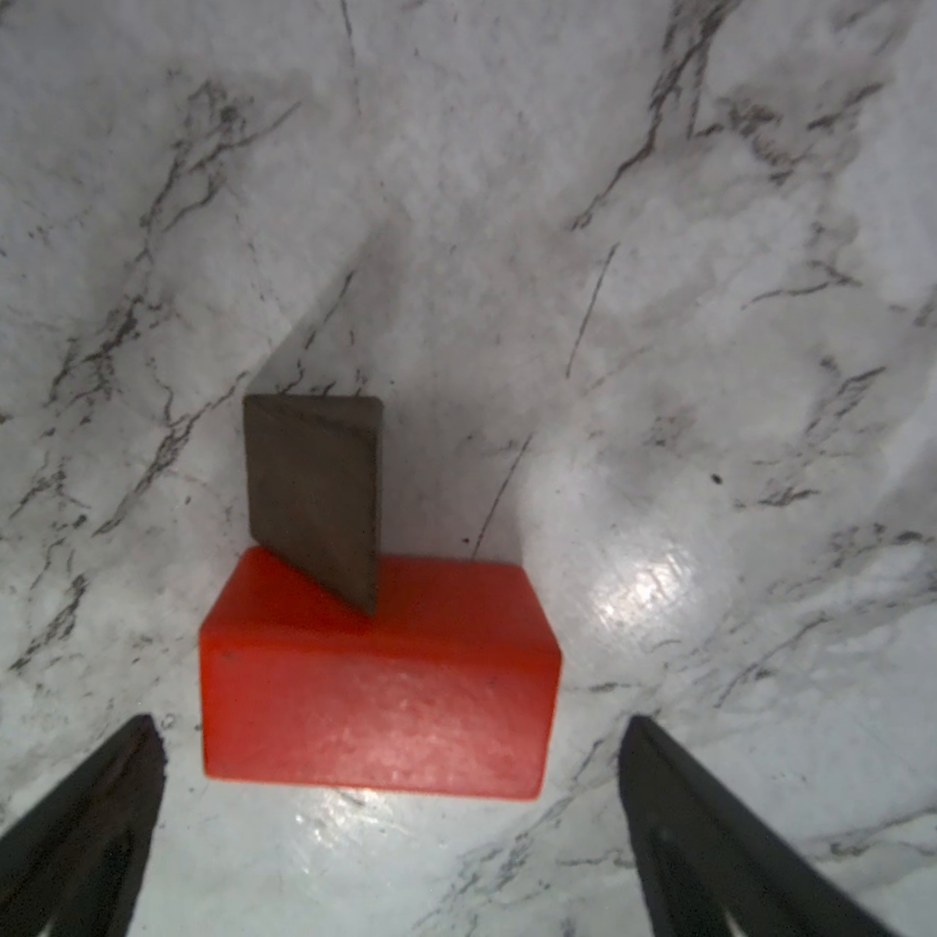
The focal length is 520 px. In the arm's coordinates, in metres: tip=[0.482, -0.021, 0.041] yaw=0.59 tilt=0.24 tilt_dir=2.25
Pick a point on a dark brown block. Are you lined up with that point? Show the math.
Dark brown block: pixel (315, 494)
Going straight down, the gripper lands at: (389, 749)
Error right in the picture ≈ -0.013 m
Error up in the picture ≈ 0.044 m
Picture right, in the arm's axes = (cos(yaw), sin(yaw)) = (cos(0.59), sin(0.59)) = (0.831, 0.556)
Picture up, in the arm's axes = (-sin(yaw), cos(yaw)) = (-0.556, 0.831)
Move = error right × picture right + error up × picture up = -0.013 × (0.831, 0.556) + 0.044 × (-0.556, 0.831) = (-0.035, 0.029) m
New position = tip + move = (0.482, -0.021) + (-0.035, 0.029) = (0.447, 0.008) m
Distance to move = √((-0.035)² + 0.029²) = 0.045 m
Lined up (within 0.02 m)? 0.045 ≥ 0.02, so no
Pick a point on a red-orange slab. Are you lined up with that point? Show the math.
Red-orange slab: pixel (379, 697)
Going straight down, the gripper lands at: (389, 749)
Error right in the picture ≈ -0.002 m
Error up in the picture ≈ 0.012 m
Picture right, in the arm's axes = (cos(yaw), sin(yaw)) = (cos(0.59), sin(0.59)) = (0.831, 0.556)
Picture up, in the arm's axes = (-sin(yaw), cos(yaw)) = (-0.556, 0.831)
Move = error right × picture right + error up × picture up = -0.002 × (0.831, 0.556) + 0.012 × (-0.556, 0.831) = (-0.008, 0.009) m
New position = tip + move = (0.482, -0.021) + (-0.008, 0.009) = (0.474, -0.012) m
Distance to move = √((-0.008)² + 0.009²) = 0.012 m
Lined up (within 0.02 m)? 0.012 < 0.02, so yes
